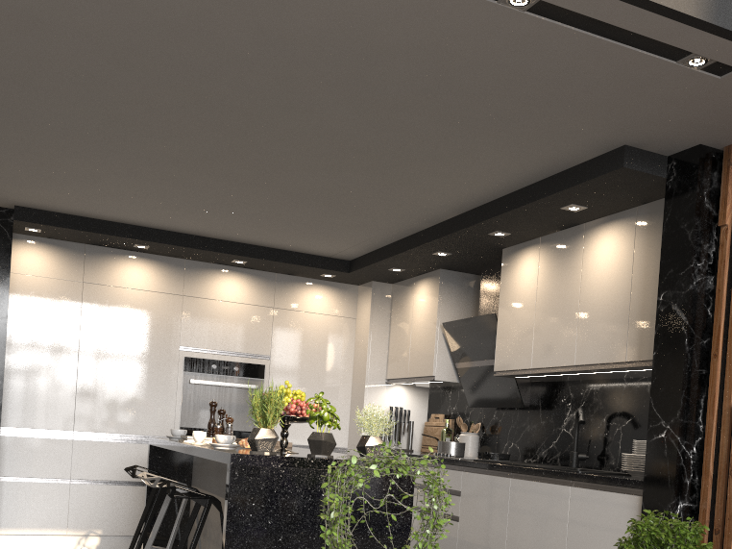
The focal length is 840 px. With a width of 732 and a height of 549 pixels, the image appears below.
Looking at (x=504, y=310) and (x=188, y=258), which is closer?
(x=504, y=310)

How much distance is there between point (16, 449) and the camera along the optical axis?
6.15m

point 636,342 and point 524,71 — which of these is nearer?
point 524,71

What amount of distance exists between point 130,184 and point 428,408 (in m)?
3.17

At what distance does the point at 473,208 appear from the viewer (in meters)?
5.12

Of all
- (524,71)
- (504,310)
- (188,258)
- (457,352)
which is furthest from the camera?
(188,258)

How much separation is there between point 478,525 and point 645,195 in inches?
85.1

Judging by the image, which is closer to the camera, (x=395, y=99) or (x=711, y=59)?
(x=711, y=59)

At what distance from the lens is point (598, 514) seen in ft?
13.1

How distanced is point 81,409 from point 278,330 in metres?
1.67

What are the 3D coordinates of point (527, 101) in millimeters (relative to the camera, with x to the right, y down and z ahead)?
(650, -676, 3544)

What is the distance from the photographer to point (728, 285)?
3681 millimetres

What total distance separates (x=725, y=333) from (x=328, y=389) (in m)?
4.06

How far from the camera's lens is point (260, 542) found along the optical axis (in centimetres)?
359

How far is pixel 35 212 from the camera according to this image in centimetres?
604

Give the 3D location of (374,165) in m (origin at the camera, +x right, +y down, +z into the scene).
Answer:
(0.05, -0.54, 4.51)

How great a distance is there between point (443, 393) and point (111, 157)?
3.36 meters

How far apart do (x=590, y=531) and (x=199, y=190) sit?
9.85ft

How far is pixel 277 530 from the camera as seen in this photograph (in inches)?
143

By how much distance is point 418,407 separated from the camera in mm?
7129

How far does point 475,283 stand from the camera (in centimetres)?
652

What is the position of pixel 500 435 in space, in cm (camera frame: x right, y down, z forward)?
(98, 116, 604)

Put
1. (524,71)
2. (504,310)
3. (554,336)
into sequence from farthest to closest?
(504,310), (554,336), (524,71)
